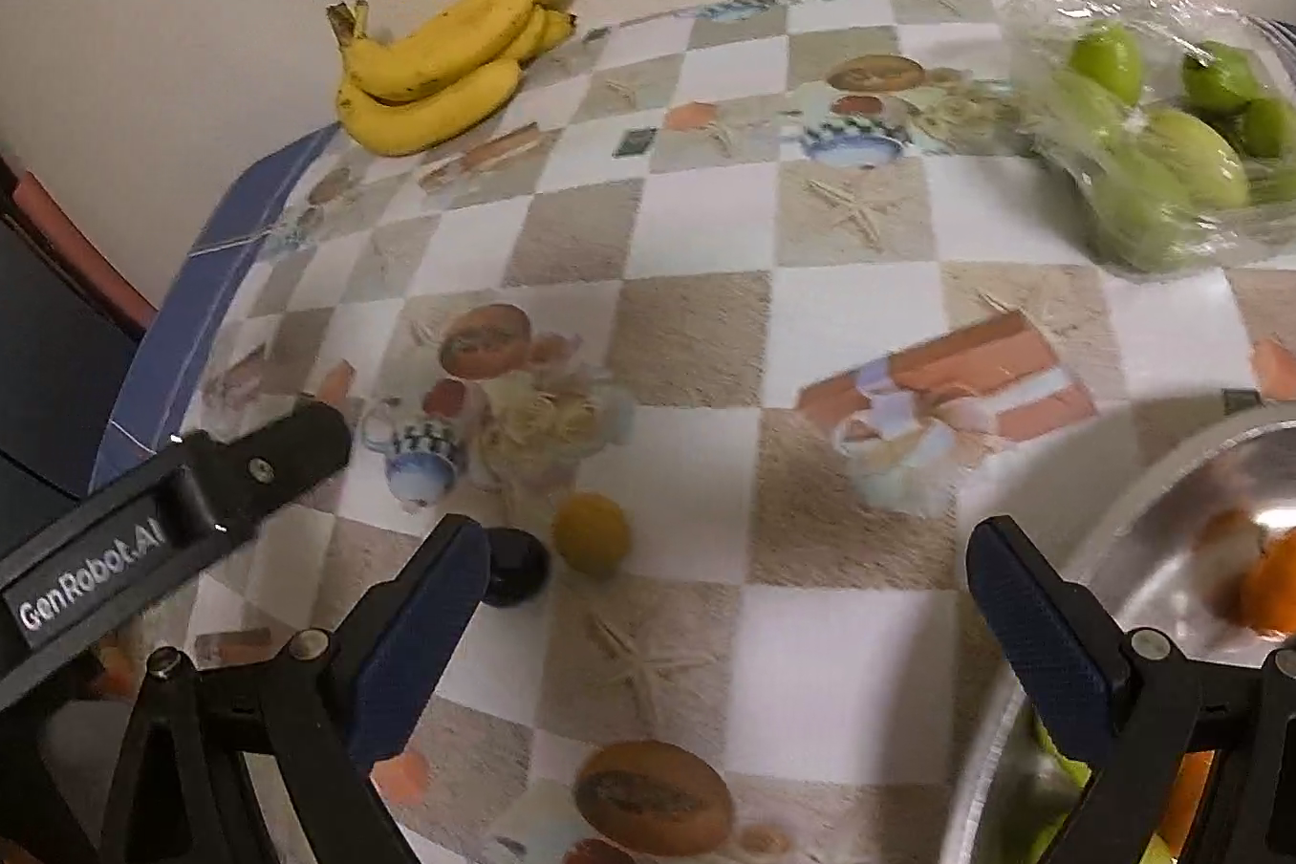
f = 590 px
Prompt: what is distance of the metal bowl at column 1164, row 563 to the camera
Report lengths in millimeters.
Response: 134 mm

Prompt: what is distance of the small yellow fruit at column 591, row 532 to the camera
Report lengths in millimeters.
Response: 176 mm

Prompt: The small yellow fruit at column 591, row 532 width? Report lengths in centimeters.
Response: 2.6 cm

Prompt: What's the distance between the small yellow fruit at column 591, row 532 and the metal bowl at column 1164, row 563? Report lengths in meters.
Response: 0.182 m

